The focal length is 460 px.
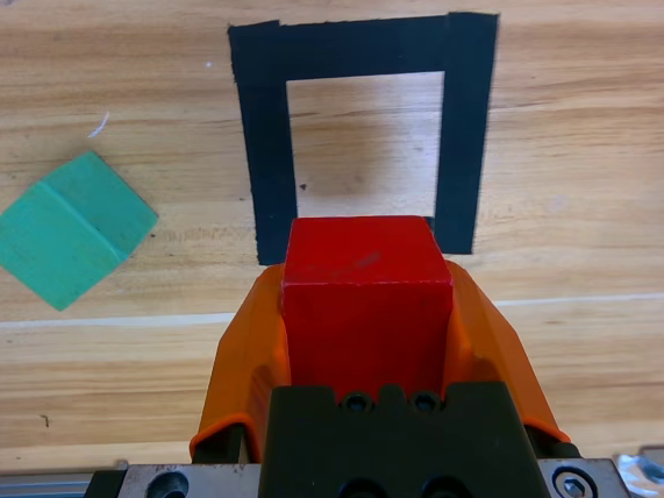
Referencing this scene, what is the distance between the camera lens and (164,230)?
21.1 centimetres

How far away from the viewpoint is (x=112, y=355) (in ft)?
0.797

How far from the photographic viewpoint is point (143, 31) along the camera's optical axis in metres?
0.173

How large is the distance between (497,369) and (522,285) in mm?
147

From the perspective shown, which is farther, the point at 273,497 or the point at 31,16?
the point at 31,16

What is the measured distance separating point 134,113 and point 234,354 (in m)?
0.130

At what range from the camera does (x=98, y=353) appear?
0.794 feet

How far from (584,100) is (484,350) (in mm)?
141

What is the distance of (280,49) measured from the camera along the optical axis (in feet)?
0.579

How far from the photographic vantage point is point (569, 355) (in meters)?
0.247

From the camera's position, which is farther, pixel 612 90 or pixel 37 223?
pixel 612 90

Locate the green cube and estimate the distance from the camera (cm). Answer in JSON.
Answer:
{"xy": [66, 228], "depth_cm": 16.5}

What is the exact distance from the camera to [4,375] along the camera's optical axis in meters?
0.248

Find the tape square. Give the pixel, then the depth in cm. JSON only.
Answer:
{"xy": [261, 134], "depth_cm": 19.1}

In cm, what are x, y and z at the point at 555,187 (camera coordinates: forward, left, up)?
(20.3, -10.0, 2.7)

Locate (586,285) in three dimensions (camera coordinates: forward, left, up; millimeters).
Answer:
(227, -127, -18)

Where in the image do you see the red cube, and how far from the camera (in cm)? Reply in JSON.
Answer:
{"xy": [366, 298], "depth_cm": 10.7}

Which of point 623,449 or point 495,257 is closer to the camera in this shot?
point 495,257

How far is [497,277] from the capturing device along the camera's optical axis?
22.4 cm

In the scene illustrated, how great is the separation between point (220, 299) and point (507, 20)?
0.175m
